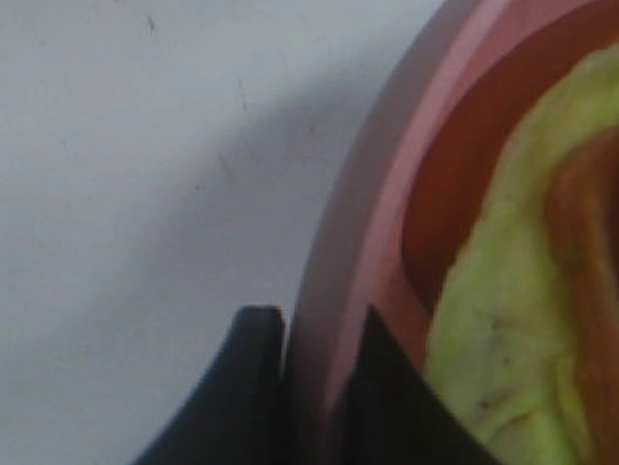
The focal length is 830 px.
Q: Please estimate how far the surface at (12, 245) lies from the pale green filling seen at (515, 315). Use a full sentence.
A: The Euclidean distance from the surface at (12, 245) to the pale green filling seen at (515, 315) measures 17.9 centimeters.
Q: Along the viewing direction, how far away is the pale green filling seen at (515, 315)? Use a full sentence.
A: From where the picture was taken, the pale green filling seen at (515, 315) is about 12.0 centimeters away.
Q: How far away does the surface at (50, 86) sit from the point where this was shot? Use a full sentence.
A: The range from the camera to the surface at (50, 86) is 25.2 centimeters.
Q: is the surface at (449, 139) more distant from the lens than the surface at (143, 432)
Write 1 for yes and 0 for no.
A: 0
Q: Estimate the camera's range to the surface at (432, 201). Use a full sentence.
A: The camera is separated from the surface at (432, 201) by 12.4 centimeters.
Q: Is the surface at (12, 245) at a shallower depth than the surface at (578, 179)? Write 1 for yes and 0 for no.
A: 0
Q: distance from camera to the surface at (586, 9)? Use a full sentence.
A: The distance from the camera to the surface at (586, 9) is 13.6 centimeters.
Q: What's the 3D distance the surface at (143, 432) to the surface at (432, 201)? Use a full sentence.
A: The surface at (432, 201) lies at a distance from the surface at (143, 432) of about 19.2 centimeters.
